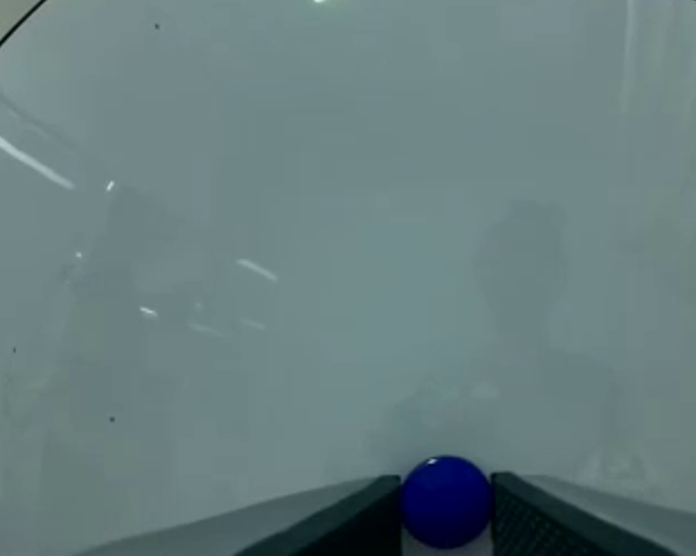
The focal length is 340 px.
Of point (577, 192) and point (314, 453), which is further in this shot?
point (577, 192)

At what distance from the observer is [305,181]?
0.14 metres

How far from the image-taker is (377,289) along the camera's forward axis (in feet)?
0.40

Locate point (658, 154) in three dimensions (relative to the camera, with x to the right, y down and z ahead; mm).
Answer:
(161, -72, 129)

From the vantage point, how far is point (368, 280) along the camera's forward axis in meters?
0.12

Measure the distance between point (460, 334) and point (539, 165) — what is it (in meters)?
0.09

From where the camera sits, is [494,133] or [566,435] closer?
[566,435]

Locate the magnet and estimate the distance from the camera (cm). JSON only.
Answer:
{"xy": [449, 498], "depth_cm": 9.5}

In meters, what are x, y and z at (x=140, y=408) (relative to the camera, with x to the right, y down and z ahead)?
(-0.079, 0.046, 0.118)

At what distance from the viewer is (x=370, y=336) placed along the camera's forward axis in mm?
116

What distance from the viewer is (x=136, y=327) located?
0.13 metres

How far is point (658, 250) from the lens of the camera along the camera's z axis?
0.11 metres

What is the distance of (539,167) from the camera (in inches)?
5.23

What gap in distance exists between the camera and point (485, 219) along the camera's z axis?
12.6 centimetres

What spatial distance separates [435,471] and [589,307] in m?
0.08

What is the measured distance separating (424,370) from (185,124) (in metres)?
0.17

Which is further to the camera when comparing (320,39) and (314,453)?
(320,39)

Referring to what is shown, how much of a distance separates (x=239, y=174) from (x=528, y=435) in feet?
0.51
